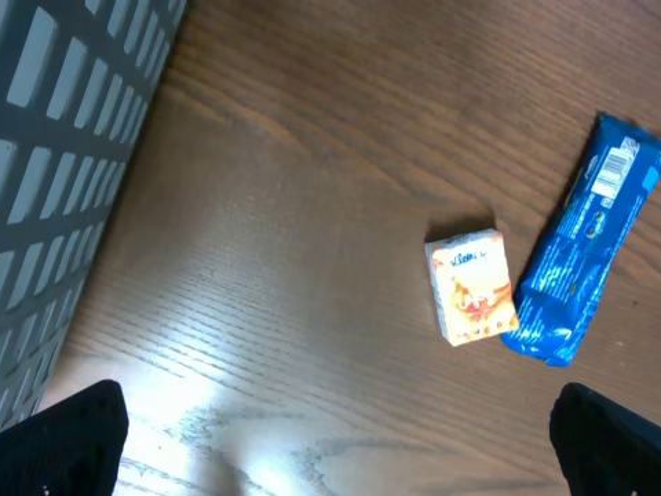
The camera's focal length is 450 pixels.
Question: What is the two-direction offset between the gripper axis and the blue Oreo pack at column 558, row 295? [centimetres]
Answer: To center the blue Oreo pack at column 558, row 295 on the tool axis, the gripper moves 16.5 centimetres to the right and 10.4 centimetres down.

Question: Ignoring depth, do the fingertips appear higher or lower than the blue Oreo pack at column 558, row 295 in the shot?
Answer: In the shot, the fingertips appear lower than the blue Oreo pack at column 558, row 295.

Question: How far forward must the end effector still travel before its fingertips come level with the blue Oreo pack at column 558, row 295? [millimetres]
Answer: Along where the gripper points, the separation between its tips and the blue Oreo pack at column 558, row 295 is 211 millimetres.

